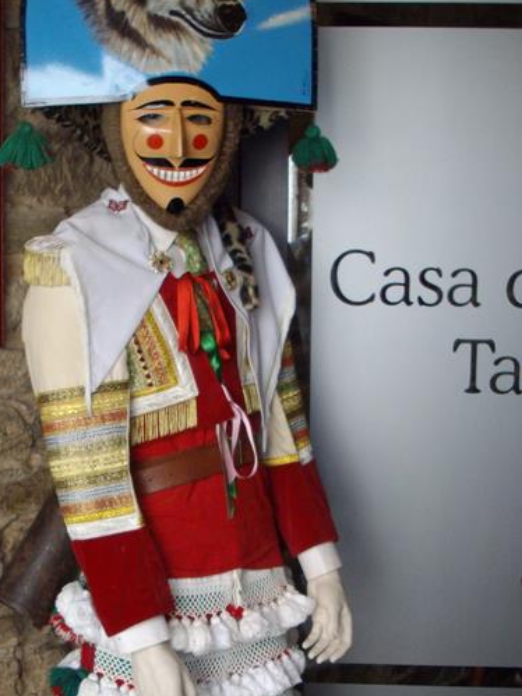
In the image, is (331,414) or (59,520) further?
(331,414)

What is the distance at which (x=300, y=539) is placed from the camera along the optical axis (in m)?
2.25

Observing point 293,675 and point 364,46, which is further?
point 364,46

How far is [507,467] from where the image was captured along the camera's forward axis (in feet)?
8.65

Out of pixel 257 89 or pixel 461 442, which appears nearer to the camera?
pixel 257 89

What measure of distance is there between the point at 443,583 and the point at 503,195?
2.49 feet

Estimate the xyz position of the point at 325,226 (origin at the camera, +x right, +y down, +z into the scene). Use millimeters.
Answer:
(122, -229, 2585)

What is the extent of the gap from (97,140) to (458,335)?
0.85 metres

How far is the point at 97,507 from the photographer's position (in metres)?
1.93

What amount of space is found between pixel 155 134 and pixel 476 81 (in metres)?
0.80

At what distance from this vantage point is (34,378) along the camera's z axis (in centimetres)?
199

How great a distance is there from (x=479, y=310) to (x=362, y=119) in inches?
16.7

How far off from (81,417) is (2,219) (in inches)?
17.1

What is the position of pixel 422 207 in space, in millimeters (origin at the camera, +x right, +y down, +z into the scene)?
(303, -264, 2586)

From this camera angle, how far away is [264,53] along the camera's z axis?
6.80 ft

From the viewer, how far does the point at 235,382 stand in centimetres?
213

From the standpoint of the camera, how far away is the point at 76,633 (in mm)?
2080

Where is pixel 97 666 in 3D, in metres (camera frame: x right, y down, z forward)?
(-0.26, 0.50, 2.07)

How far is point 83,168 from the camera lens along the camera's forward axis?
238 cm

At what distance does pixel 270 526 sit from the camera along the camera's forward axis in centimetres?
217

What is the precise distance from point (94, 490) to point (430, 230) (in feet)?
3.16
